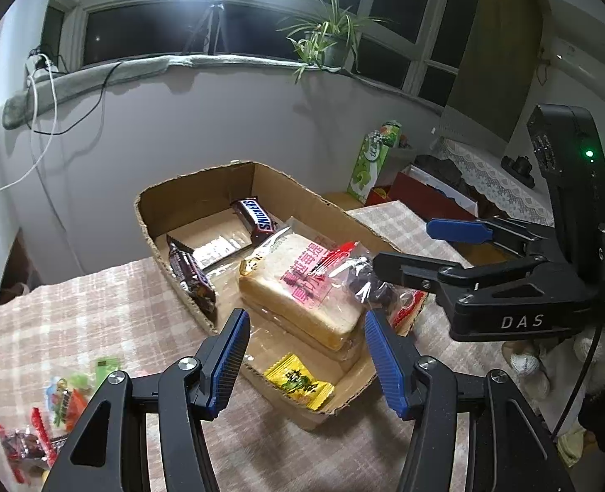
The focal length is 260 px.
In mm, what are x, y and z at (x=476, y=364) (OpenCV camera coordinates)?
(181, 125, 201)

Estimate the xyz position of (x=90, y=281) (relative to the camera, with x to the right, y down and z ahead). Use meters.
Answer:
(-0.213, 0.035, 0.189)

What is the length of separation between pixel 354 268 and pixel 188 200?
0.20 metres

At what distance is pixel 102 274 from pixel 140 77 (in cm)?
41.8

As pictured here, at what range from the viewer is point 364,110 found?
0.72m

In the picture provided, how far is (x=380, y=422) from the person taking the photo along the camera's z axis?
15.7 centimetres

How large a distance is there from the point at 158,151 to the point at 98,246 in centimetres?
30.4

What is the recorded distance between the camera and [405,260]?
123 mm

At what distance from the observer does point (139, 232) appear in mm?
577

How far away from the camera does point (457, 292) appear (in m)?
0.09

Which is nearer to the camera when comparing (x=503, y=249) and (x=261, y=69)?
(x=503, y=249)

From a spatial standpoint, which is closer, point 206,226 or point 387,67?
point 206,226

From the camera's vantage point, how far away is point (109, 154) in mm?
415

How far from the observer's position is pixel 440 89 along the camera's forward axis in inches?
60.15

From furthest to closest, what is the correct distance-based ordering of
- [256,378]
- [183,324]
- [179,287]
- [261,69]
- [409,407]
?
1. [261,69]
2. [183,324]
3. [179,287]
4. [256,378]
5. [409,407]

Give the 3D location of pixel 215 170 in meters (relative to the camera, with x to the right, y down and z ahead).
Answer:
(-0.099, -0.087, 0.272)

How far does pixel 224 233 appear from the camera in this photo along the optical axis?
0.902 feet

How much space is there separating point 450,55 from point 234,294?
7.408 feet

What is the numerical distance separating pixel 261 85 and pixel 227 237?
1.462 feet

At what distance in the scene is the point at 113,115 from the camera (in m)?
0.37

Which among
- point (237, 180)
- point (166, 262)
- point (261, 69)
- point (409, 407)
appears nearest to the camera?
point (409, 407)

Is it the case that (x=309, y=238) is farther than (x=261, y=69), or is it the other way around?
(x=261, y=69)

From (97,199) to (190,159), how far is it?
25.5 cm
